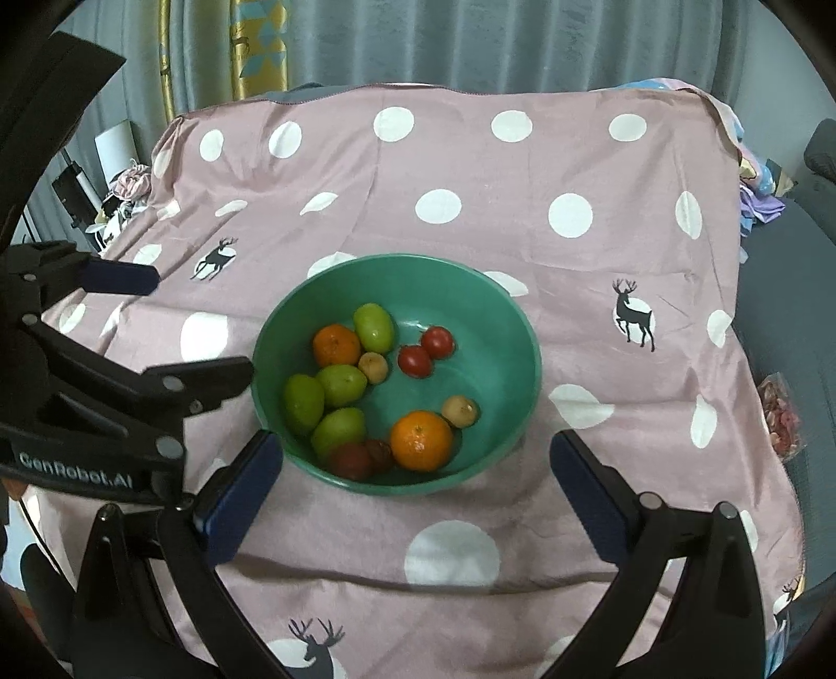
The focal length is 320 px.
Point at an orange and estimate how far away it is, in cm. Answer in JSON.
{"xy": [422, 434], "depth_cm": 20.9}
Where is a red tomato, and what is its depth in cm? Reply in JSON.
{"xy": [437, 338], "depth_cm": 28.8}
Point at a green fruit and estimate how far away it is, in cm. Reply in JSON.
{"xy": [344, 383], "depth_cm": 24.4}
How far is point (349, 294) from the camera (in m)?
0.287
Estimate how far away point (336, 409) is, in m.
0.247
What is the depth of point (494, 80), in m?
0.648
